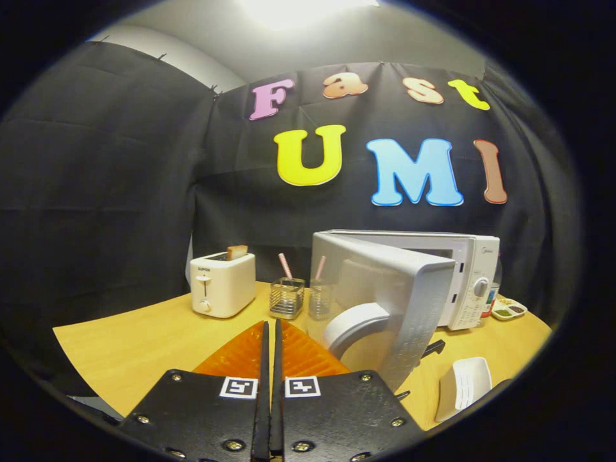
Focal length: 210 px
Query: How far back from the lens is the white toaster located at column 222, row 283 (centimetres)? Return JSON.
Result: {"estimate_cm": 44.7}
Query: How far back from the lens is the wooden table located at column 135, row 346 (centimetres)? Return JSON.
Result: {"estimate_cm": 25.2}
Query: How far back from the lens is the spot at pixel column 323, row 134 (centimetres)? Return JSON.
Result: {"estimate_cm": 76.8}
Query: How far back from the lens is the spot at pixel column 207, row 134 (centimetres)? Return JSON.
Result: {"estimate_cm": 94.1}
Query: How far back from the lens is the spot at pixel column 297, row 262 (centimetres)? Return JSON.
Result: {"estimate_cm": 79.6}
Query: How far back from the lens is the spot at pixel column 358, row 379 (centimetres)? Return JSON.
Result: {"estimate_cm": 6.3}
